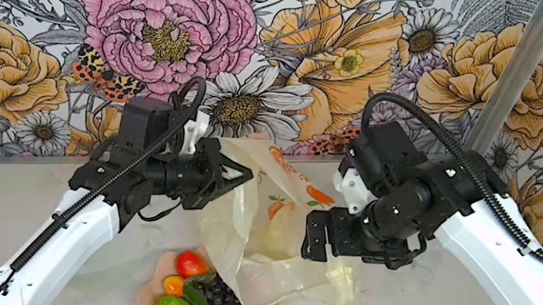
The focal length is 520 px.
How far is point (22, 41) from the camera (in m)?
1.052
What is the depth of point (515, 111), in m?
1.127
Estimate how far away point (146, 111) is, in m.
0.632
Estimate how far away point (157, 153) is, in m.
0.673
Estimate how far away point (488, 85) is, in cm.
114.2
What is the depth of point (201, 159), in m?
0.726
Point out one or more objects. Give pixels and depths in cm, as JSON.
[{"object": "pink scalloped fruit plate", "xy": [152, 288], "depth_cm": 96.7}, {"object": "small orange fruit", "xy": [173, 286], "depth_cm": 94.7}]
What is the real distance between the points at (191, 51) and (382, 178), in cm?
59.5
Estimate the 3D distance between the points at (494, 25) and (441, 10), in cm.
12.3
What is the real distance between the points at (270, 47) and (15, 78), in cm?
54.3
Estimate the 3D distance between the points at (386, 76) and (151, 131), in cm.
68.1
